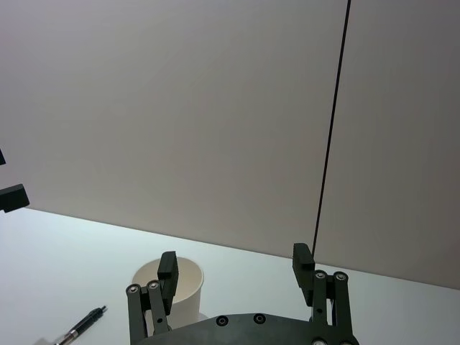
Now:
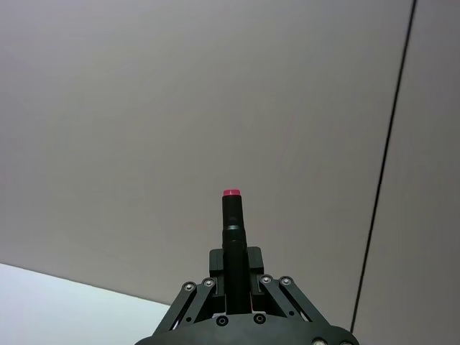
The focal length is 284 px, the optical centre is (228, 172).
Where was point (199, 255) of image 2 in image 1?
[192, 195]
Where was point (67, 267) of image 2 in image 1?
[88, 211]
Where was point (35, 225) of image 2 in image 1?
[59, 179]
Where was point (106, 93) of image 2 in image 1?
[107, 64]
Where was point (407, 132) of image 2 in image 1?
[349, 85]
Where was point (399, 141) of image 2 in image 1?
[343, 93]
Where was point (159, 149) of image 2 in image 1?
[154, 109]
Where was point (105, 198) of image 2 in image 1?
[113, 153]
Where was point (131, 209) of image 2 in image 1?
[135, 161]
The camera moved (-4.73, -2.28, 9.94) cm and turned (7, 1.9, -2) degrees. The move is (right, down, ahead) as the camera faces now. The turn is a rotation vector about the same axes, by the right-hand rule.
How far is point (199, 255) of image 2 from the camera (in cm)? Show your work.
Match in image 1: (192, 195)
Lens distortion: small
Without the rotation = (192, 195) rotated by (-7, -1.9, 2) degrees = (180, 229)
Disparity in y = 229 - 255 = -26 px
Pixels from centre = 229 - 172 = 57 px
Depth = (focal length · move down - pixels from centre · move ahead) / disparity = (284 · (-2.28) - 57 · 9.94) / (-26) = (-647.52 - 566.58) / (-26) = -1214.1 / (-26) = 46.7 cm
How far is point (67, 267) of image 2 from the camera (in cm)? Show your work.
Match in image 1: (88, 211)
Lens distortion: small
Without the rotation = (88, 211) rotated by (-7, -1.9, 2) degrees = (71, 243)
Disparity in y = 243 - 267 = -24 px
Pixels from centre = 243 - 172 = 71 px
Depth = (focal length · move down - pixels from centre · move ahead) / disparity = (284 · (-2.28) - 71 · 9.94) / (-24) = (-647.52 - 705.74) / (-24) = -1353.26 / (-24) = 56.4 cm
